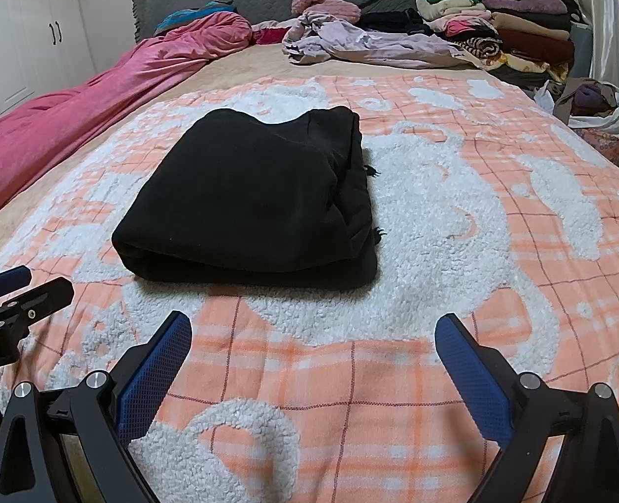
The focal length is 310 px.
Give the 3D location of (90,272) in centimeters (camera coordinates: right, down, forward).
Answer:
(-21.5, 2.4, 24.2)

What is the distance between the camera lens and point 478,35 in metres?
1.10

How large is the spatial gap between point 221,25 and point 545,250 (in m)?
1.77

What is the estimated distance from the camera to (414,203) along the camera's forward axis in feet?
0.85

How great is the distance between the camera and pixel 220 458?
0.14 metres

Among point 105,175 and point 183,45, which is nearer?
point 105,175

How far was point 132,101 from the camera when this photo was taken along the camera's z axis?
2.448ft

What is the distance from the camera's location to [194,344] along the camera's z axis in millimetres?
189

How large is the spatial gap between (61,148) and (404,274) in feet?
2.77

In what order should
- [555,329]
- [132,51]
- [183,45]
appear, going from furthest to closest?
[132,51]
[183,45]
[555,329]

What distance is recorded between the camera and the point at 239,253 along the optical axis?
0.19m

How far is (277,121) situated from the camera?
44.7cm

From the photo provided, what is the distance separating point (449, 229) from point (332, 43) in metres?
0.88

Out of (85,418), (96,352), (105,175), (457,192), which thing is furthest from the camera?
(105,175)

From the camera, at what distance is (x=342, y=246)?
18.7 centimetres

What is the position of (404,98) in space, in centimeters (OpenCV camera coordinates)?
(17.4, -27.9, 48.7)

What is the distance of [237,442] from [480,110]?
0.57 meters

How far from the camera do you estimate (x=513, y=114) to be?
42.1 cm

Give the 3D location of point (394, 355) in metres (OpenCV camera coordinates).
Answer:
(0.050, 0.063, 0.169)

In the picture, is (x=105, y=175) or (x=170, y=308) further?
(x=105, y=175)

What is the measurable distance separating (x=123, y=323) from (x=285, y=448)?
152 millimetres

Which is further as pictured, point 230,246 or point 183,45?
point 183,45
